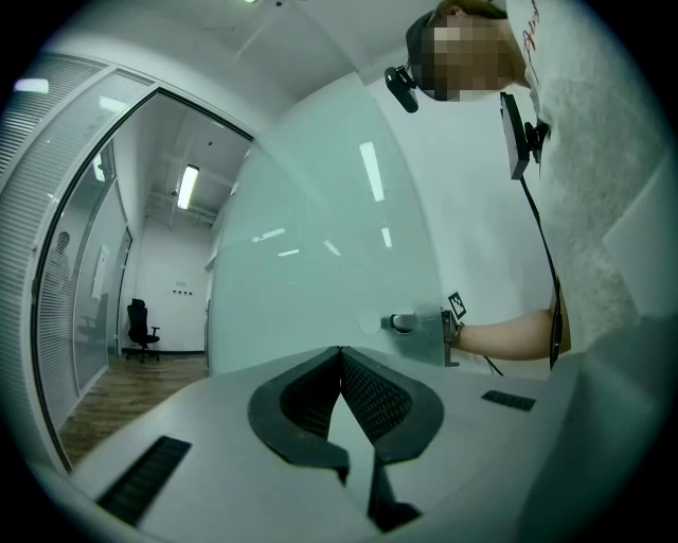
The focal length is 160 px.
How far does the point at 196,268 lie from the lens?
9.696 feet

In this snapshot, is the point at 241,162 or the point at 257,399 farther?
the point at 241,162

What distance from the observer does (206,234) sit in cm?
320.8

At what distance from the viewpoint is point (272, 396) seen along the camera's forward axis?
0.178 feet

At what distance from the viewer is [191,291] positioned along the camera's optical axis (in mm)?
2789

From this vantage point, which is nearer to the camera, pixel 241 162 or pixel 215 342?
pixel 215 342

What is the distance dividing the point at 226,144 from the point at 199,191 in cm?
125.3

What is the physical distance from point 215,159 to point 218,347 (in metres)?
3.24

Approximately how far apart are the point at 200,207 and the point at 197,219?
0.32 metres

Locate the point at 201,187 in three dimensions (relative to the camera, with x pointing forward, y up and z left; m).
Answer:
(2.450, 1.695, 2.780)

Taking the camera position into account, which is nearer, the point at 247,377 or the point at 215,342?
the point at 247,377

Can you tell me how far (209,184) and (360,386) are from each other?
3.96m

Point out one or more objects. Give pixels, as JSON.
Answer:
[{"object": "door", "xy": [307, 265]}, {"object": "black office chair", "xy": [139, 322]}]

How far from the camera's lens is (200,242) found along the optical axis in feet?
10.14

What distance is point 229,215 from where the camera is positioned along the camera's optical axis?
0.73 metres

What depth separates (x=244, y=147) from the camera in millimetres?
2090

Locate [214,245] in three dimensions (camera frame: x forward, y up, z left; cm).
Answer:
(294.9, 54.1, 268.8)

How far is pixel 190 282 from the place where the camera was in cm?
280.0
